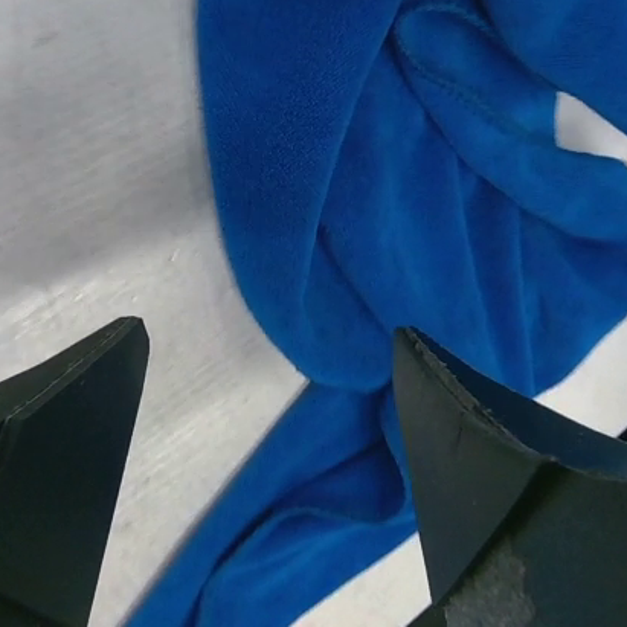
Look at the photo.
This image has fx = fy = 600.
**Question:** Is the blue towel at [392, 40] less than 4 cm from where the fingers end?
**Answer:** No

